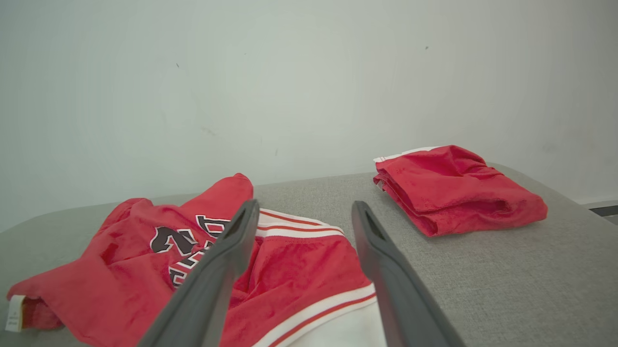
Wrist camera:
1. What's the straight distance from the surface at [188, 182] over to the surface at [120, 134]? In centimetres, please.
About 20.3 centimetres.
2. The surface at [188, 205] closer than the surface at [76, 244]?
Yes.
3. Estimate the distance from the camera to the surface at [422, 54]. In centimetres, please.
About 50.3 centimetres.
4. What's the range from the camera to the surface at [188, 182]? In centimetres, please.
About 65.8 centimetres.
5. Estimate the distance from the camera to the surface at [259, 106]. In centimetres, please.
About 56.4 centimetres.
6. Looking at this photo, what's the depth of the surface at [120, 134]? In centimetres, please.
About 60.4 centimetres.
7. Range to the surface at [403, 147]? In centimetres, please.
About 59.4 centimetres.
